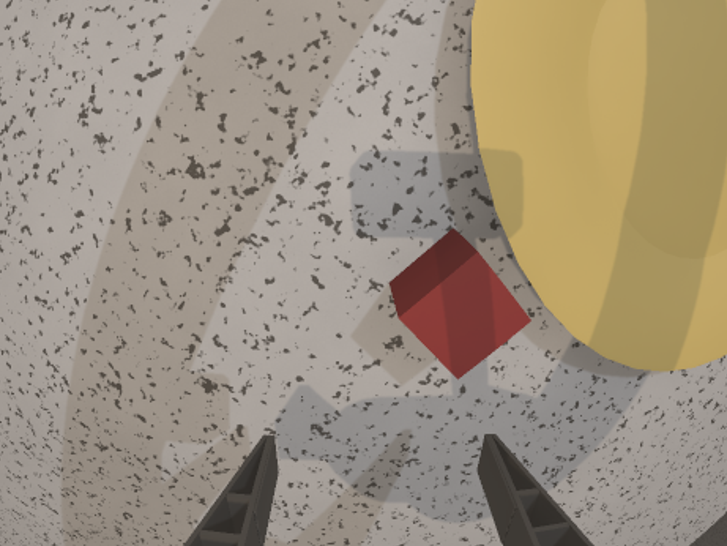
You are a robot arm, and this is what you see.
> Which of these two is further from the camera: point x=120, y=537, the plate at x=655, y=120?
point x=120, y=537
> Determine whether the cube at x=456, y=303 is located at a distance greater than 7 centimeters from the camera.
yep
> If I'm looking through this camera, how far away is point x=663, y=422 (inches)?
~7.7 inches
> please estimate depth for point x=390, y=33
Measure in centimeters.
~13.3 centimeters
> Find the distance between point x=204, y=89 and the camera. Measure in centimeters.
~13.6 centimeters
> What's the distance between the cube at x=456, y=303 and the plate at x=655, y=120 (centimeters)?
~11.5 centimeters
